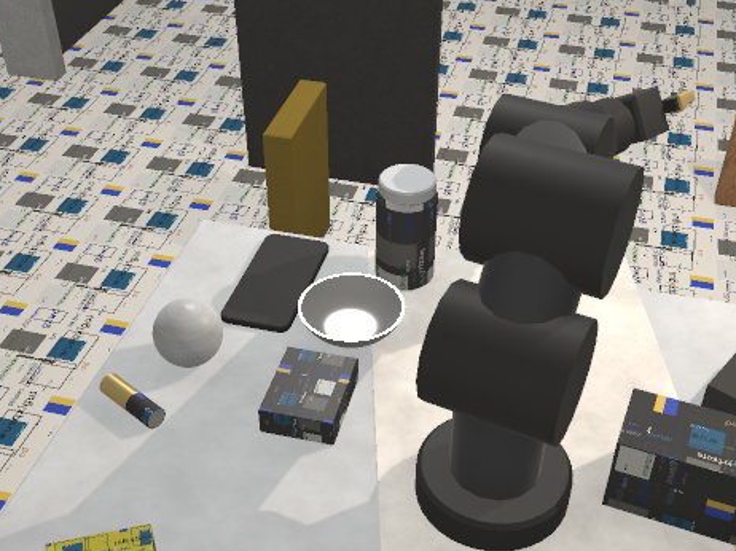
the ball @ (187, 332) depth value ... 909 millimeters
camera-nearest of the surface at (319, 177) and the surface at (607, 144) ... the surface at (607, 144)
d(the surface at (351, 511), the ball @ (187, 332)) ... 231 millimeters
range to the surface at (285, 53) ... 2739 millimeters
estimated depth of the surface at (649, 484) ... 785 millimeters
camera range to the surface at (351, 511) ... 814 millimeters
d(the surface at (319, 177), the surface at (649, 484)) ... 1865 millimeters
